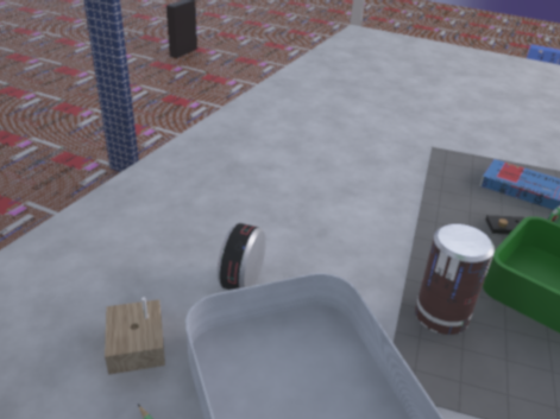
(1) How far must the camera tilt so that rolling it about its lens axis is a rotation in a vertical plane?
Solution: About 34°.
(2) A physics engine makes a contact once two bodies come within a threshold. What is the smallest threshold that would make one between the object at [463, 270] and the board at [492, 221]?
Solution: About 185 mm.
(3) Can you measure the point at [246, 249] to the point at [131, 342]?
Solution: About 162 mm.
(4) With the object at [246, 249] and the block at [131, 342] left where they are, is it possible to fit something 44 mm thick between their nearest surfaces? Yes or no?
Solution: Yes.
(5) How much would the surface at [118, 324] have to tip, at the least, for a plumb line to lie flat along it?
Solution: About 90°.
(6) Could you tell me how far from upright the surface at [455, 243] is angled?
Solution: About 90°.
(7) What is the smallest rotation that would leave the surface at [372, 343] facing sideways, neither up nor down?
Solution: About 1°.
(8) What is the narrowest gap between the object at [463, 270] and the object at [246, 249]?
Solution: About 202 mm.
